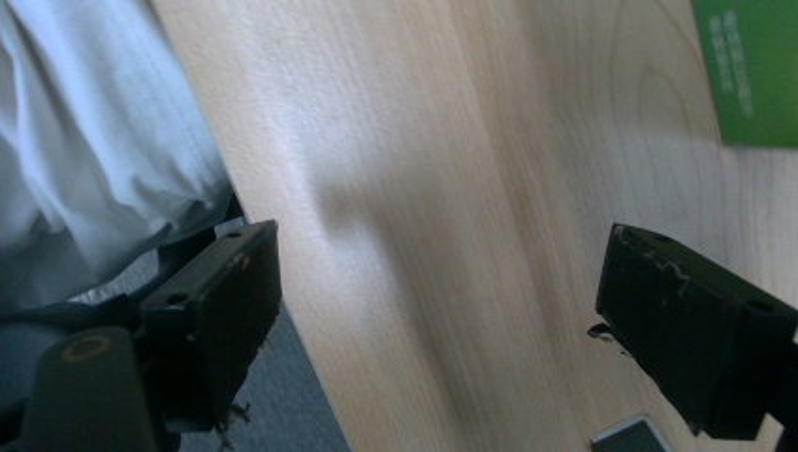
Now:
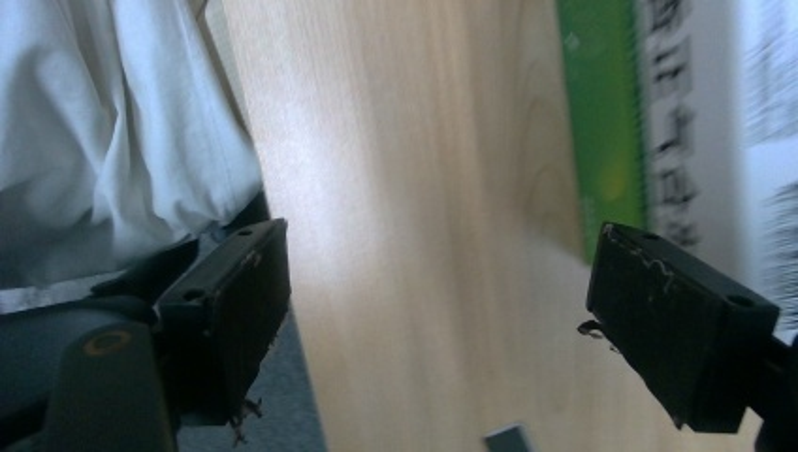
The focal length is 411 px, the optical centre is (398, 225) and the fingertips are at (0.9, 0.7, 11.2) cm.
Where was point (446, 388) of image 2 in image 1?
[522, 378]
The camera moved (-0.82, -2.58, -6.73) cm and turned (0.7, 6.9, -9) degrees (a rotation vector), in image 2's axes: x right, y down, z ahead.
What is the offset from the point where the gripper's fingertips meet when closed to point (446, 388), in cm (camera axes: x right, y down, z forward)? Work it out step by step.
Match in image 1: (522, 378)
Lens distortion: small
Corrected for the turn = (522, 378) rotated by (-0.7, -6.9, 9) degrees = (445, 393)
Parallax in y = 393 - 388 = 5 px, too small to triangulate
Depth by eye: about 21.0 cm
Right of the camera = (x - centre x) * depth / focal length = (446 - 398) * 21.0 / 411 = 2.5 cm
Down from the camera = (y - centre y) * depth / focal length = (388 - 225) * 21.0 / 411 = 8.3 cm
From the fingertips = (right, down, depth) - fingertips = (2.5, 8.3, 21.0) - (0.9, 0.7, 11.2) = (1.6, 7.6, 9.8) cm
Would the fingertips close on that exact spot? no
